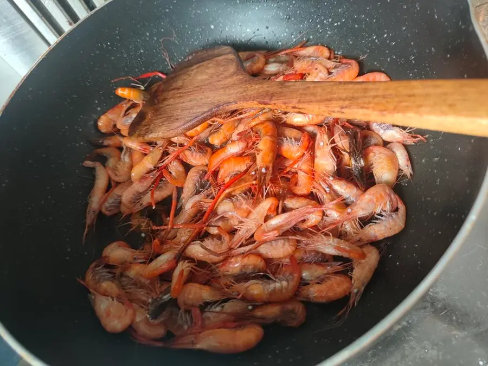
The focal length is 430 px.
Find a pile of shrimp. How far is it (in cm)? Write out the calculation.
Pixel: (242, 212)
Edges: (90, 291), (410, 131)
Apparent size = sqrt((410 - 90)^2 + (291 - 131)^2) = 358 px
Real size ≈ 21.3 cm
Distance from the camera = focal length * real size / apparent size = 430 * 21.3 / 358 = 25.6 cm
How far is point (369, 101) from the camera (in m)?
0.19
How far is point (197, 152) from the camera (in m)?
0.28
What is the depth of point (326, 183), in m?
0.26
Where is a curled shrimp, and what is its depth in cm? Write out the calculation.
Pixel: (222, 340)
Edges: (169, 344), (263, 334)
Apparent size = sqrt((263 - 169)^2 + (344 - 334)^2) = 95 px
Real size ≈ 4.7 cm
Distance from the camera = focal length * real size / apparent size = 430 * 4.7 / 95 = 21.3 cm
